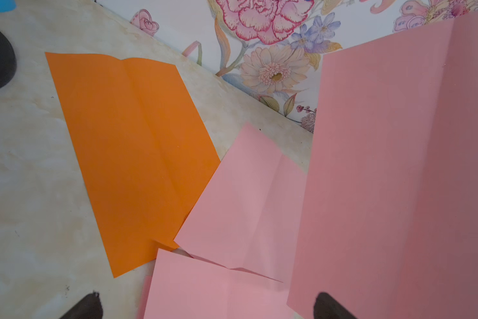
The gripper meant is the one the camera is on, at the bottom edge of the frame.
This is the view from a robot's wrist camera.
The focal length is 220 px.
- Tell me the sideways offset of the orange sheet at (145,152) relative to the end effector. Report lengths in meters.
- Left by 0.089 m.
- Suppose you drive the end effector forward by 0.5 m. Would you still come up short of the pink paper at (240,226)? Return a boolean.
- False
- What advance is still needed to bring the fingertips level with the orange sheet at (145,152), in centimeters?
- 23.2 cm.
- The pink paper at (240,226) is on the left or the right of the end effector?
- Right.
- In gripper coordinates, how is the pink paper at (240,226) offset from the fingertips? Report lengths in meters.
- Right by 0.049 m, down by 0.119 m and forward by 0.209 m.
